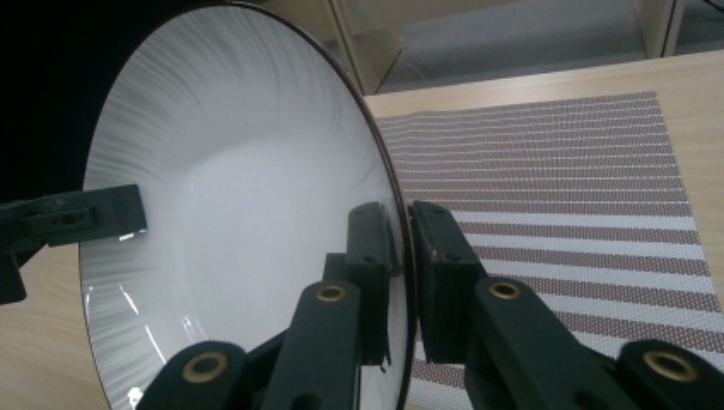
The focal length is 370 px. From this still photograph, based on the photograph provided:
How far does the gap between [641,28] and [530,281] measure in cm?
187.2

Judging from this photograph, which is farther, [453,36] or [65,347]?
[453,36]

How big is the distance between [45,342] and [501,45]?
2056 mm

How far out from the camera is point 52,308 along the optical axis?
1.294ft

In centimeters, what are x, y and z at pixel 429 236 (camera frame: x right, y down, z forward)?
(1.5, 0.7, 8.4)

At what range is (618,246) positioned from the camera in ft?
0.785

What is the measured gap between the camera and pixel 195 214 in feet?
0.600

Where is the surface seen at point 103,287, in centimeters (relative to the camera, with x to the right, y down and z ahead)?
(-13.0, 4.2, 18.6)

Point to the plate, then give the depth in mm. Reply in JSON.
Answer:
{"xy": [239, 190], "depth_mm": 172}

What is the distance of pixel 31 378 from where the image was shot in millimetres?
330

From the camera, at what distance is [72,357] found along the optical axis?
0.333 metres

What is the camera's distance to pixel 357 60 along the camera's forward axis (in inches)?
69.95

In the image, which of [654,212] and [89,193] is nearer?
[89,193]

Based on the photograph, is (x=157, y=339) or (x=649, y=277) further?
(x=649, y=277)

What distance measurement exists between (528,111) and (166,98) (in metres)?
0.328

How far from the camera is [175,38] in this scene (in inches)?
5.45

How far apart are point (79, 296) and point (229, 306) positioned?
0.326 metres

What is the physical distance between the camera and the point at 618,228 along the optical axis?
0.814 ft
